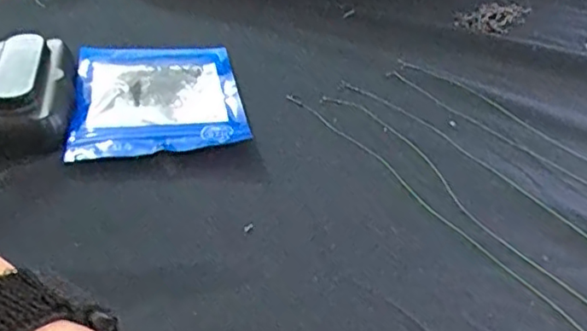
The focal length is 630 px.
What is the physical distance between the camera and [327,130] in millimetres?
370

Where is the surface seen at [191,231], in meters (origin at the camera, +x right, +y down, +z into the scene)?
(-0.047, 0.030, 0.289)

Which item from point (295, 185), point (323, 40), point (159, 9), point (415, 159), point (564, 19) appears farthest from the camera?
point (159, 9)

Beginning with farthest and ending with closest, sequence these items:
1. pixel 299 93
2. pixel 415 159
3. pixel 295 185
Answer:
pixel 299 93
pixel 415 159
pixel 295 185

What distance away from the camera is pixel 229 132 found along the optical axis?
348 mm

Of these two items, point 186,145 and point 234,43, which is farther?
point 234,43

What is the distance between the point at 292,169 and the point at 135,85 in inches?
4.88

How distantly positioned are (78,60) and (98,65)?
0.014 meters

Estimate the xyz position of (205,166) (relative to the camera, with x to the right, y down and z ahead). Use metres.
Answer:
(-0.046, 0.001, 0.326)

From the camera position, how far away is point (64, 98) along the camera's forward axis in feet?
1.207

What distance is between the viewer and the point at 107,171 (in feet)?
1.065

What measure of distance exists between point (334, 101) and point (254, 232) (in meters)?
0.137

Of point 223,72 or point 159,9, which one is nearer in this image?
point 223,72

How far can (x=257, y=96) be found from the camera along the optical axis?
39.3cm

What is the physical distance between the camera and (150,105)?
381 mm

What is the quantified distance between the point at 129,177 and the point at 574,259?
0.221m

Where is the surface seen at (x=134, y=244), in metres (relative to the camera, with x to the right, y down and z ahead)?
(-0.071, 0.035, 0.280)

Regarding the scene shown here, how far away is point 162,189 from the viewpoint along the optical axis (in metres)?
0.313

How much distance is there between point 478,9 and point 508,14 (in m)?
0.025

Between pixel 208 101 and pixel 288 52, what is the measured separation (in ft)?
0.243

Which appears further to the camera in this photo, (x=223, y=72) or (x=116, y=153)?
(x=223, y=72)

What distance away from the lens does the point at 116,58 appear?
16.77 inches

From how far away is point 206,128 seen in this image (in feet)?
1.146
